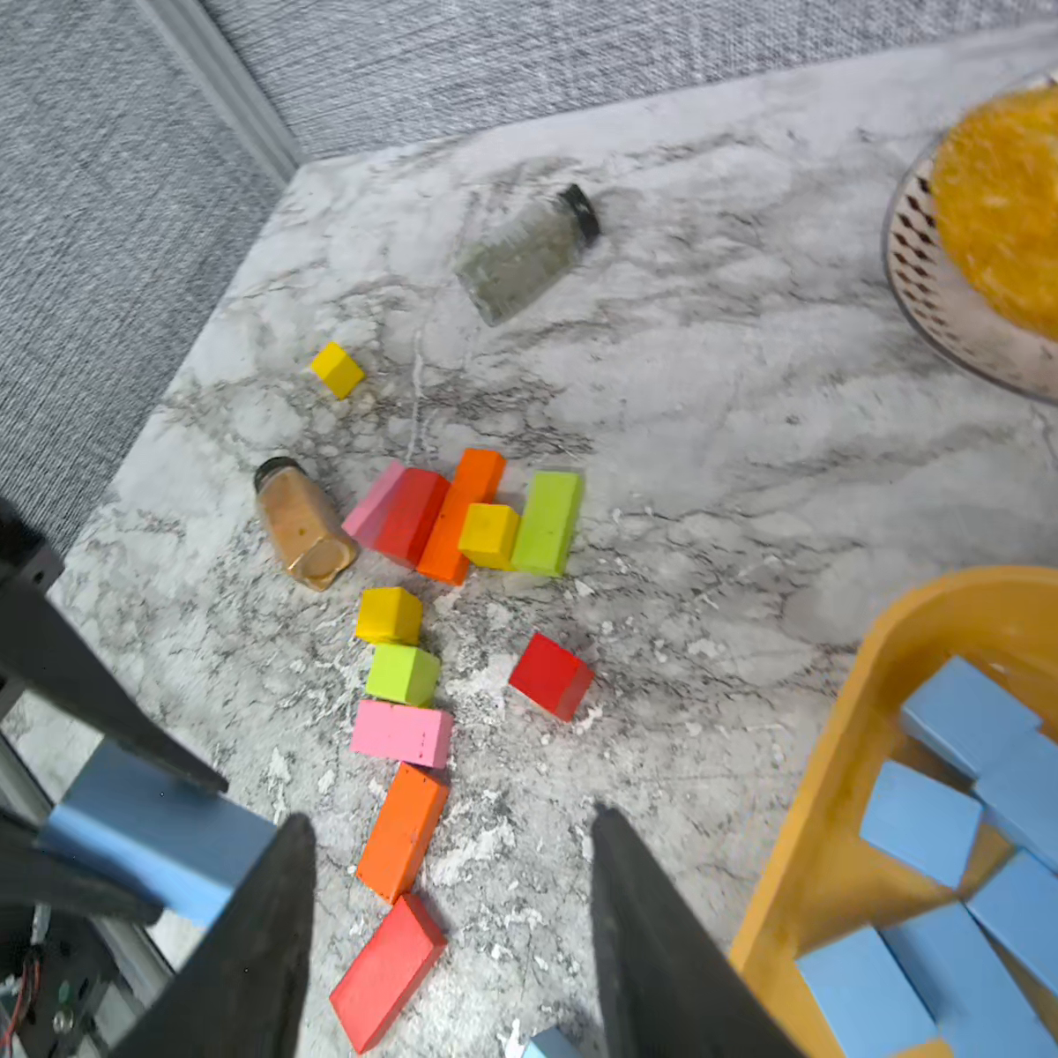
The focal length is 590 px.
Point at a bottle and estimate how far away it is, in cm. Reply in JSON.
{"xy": [506, 270], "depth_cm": 45.4}
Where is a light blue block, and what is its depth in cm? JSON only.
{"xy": [918, 821], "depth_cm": 21.4}
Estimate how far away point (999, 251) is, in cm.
26.5
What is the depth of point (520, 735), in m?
0.333
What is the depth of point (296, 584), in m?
0.474
